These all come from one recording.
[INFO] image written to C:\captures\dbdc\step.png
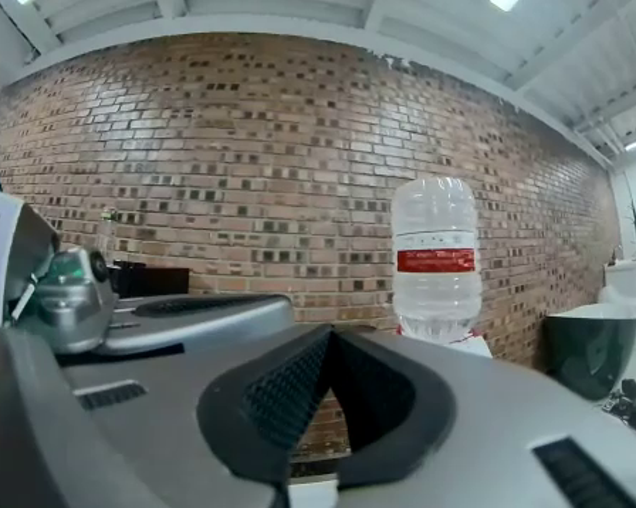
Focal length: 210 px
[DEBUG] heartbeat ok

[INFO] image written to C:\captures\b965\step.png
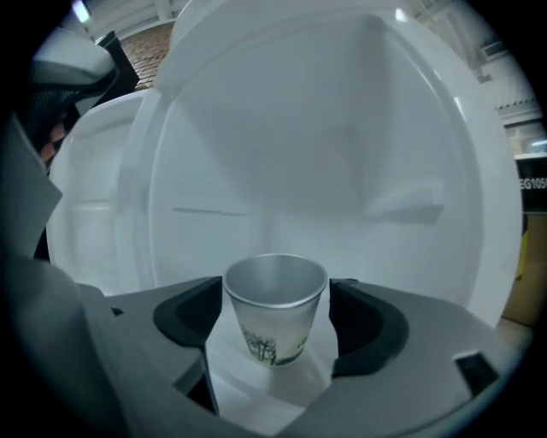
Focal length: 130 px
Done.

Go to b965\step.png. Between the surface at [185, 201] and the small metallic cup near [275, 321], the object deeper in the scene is the surface at [185, 201].
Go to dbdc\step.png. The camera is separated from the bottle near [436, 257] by 45 cm.
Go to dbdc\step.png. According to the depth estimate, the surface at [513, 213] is 109 cm from the camera.
